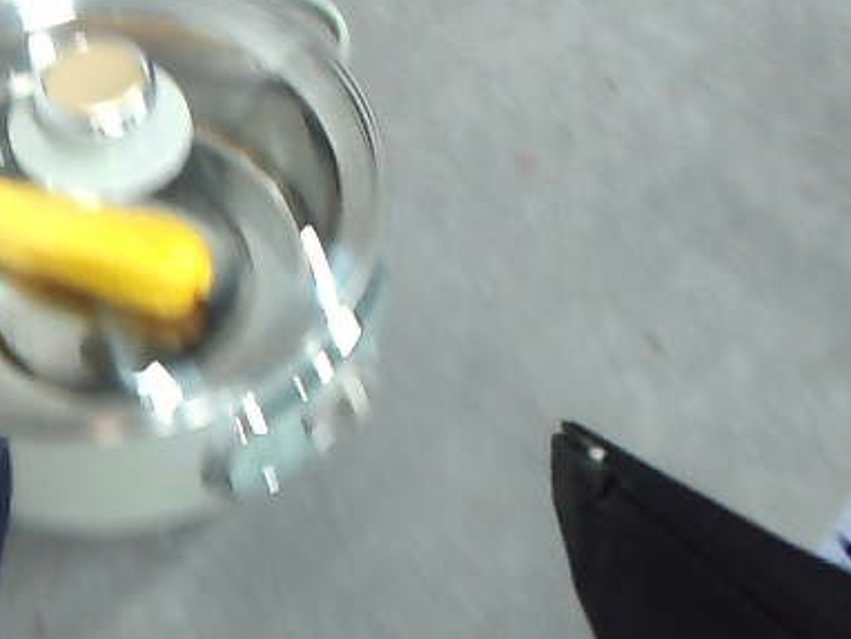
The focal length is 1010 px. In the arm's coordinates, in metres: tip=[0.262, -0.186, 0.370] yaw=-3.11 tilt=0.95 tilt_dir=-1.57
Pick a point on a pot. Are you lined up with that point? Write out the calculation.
Pot: at (90, 482)
Spot straight below the gripper: below the image
Gap right in the image ≈ -0.066 m
Gap up in the image ≈ 0.099 m
Image right, in the arm's axes = (cos(yaw), sin(yaw)) = (cos(-3.11), sin(-3.11)) = (-1.000, -0.032)
Image up, in the arm's axes = (-sin(yaw), cos(yaw)) = (0.032, -1.000)
Move = gap right × image right + gap up × image up = -0.066 × (-1.000, -0.032) + 0.099 × (0.032, -1.000) = (0.069, -0.097) m
New position = tip + move = (0.262, -0.186) + (0.069, -0.097) = (0.331, -0.283) m
Length of the move = √(0.069² + (-0.097)²) = 0.119 m
Lined up (within 0.02 m)? 0.119 ≥ 0.02, so no
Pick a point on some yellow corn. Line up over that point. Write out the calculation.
Yellow corn: at (83, 246)
Spot straight below the gripper: below the image
Gap right in the image ≈ -0.083 m
Gap up in the image ≈ 0.220 m
Image right, in the arm's axes = (cos(yaw), sin(yaw)) = (cos(-3.11), sin(-3.11)) = (-1.000, -0.032)
Image up, in the arm's axes = (-sin(yaw), cos(yaw)) = (0.032, -1.000)
Move = gap right × image right + gap up × image up = -0.083 × (-1.000, -0.032) + 0.220 × (0.032, -1.000) = (0.090, -0.217) m
New position = tip + move = (0.262, -0.186) + (0.090, -0.217) = (0.352, -0.403) m
Length of the move = √(0.090² + (-0.217)²) = 0.235 m
Lined up already (within 0.02 m)? 0.235 ≥ 0.02, so no
